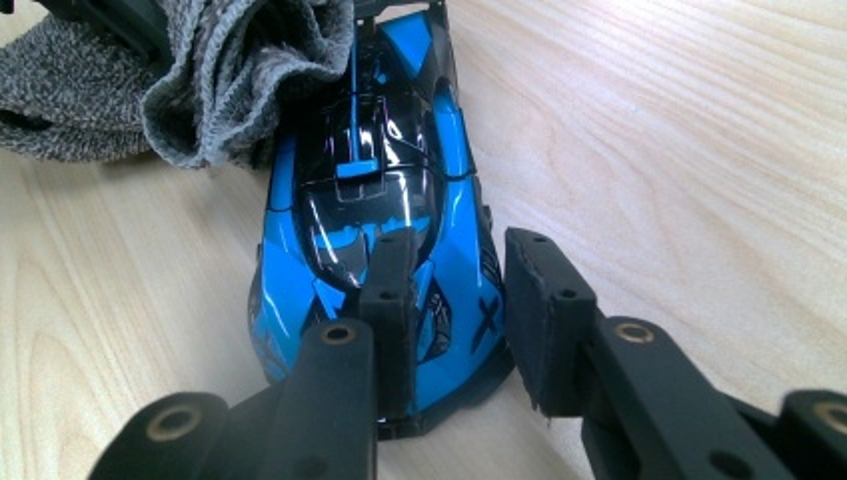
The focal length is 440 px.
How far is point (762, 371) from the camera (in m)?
0.107
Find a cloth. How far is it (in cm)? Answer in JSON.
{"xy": [86, 107], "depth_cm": 15.1}
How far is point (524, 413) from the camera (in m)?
0.112
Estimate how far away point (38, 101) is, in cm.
14.9
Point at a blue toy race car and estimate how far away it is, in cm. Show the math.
Position in the image: (374, 171)
Edge pixels: (265, 232), (485, 206)
Span in the image = √((485 - 265)² + (232 - 206)²) = 222 px
True span ≈ 5.3 cm
Distance = focal length × true span / span in the image = 440 × 5.3 / 222 = 10.5 cm
